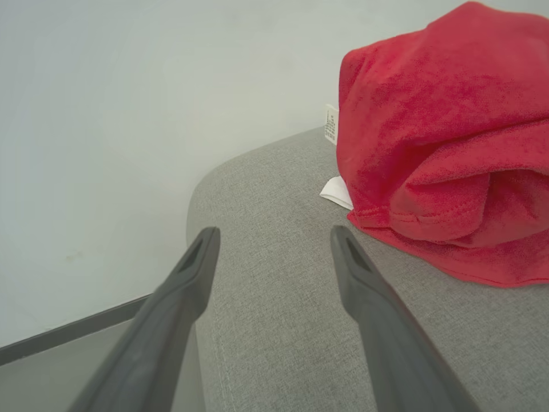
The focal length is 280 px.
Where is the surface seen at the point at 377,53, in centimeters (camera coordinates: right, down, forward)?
(5.7, -8.4, 15.6)

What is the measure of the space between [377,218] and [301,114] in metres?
0.34

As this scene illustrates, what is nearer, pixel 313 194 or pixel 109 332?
pixel 313 194

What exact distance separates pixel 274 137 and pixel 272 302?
1.166 ft

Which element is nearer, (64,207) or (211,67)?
(211,67)

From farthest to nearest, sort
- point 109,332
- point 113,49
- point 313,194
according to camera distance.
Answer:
1. point 109,332
2. point 113,49
3. point 313,194

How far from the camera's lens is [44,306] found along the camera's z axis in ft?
1.92

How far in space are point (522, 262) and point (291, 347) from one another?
14.6cm

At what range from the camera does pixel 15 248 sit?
498mm

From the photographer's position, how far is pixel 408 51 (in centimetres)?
13.9

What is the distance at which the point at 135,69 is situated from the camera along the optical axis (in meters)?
0.40

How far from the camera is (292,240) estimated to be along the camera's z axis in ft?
0.76

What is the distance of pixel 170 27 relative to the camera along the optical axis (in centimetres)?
38.2

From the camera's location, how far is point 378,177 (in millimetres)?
175

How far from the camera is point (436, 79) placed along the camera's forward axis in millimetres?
127

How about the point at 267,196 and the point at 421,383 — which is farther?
the point at 267,196

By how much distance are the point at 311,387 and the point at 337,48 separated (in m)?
0.46

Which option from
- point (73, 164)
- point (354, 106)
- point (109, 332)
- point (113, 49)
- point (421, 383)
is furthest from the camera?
point (109, 332)

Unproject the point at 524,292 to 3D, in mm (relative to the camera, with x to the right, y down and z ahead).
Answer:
(143, 49, 145)

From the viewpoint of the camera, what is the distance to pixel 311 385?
15.1cm

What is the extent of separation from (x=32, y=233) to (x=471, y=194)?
63.6 centimetres

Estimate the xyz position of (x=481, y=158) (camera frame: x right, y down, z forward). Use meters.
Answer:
(0.090, -0.021, 0.117)

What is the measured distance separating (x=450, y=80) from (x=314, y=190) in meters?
0.16
